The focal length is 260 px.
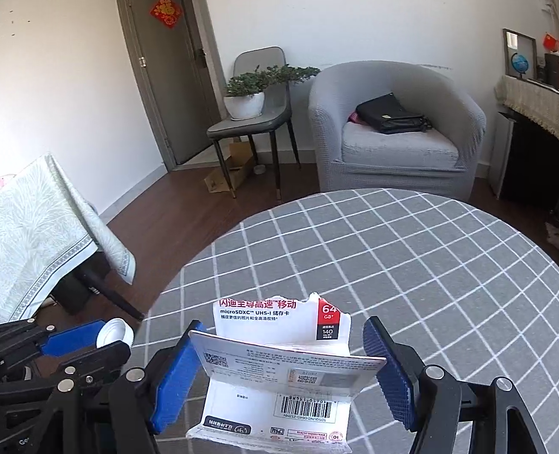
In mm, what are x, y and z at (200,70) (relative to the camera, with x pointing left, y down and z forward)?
(830, -1676, 2332)

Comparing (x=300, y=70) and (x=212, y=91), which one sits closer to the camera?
(x=300, y=70)

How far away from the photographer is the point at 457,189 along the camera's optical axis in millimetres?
905

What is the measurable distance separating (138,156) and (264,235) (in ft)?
7.07

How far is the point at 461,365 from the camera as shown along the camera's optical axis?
141 mm

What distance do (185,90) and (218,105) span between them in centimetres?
50.7

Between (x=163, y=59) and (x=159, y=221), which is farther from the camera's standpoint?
(x=163, y=59)

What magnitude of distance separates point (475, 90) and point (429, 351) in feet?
5.23

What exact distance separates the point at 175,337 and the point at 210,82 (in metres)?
2.91

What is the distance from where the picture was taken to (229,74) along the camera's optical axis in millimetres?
1538

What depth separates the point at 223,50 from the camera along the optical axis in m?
1.44

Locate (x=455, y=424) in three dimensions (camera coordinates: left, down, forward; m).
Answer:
(-0.046, 0.050, 0.042)

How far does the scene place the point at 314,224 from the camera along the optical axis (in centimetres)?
31.4

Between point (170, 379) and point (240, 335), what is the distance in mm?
58

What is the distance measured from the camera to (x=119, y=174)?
183.2 centimetres

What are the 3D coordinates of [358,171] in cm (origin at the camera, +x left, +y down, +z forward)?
(-30.6, -22.2, 97.9)

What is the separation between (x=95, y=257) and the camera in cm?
111.4

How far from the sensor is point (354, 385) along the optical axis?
0.313 ft

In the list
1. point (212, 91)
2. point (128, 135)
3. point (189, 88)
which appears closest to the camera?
point (128, 135)

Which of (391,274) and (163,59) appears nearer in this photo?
(391,274)

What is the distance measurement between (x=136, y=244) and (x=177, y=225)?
28.0 cm

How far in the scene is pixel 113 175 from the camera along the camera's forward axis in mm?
1778

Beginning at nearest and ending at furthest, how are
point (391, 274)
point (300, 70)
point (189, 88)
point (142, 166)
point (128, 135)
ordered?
point (391, 274) → point (300, 70) → point (128, 135) → point (142, 166) → point (189, 88)
